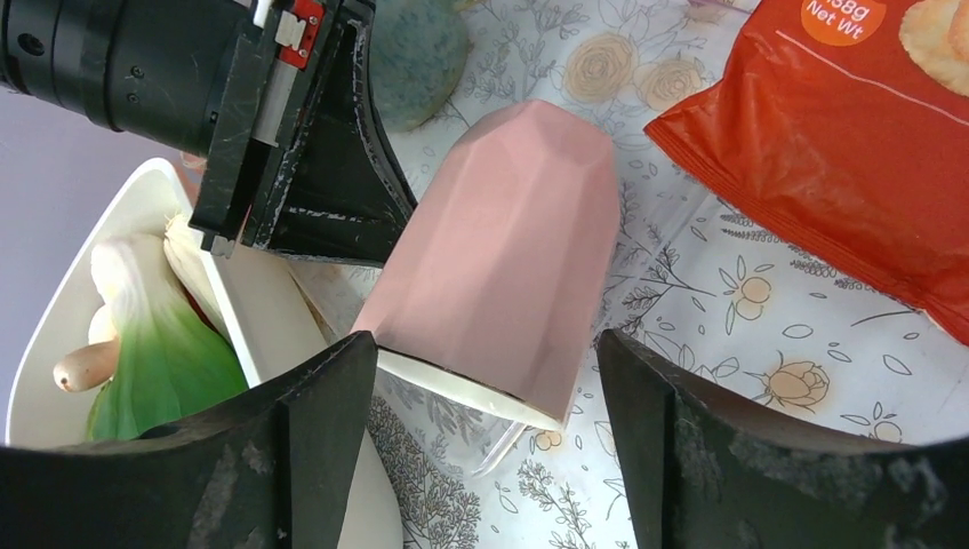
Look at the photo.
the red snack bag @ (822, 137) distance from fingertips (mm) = 137
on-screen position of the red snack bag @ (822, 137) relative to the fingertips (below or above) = above
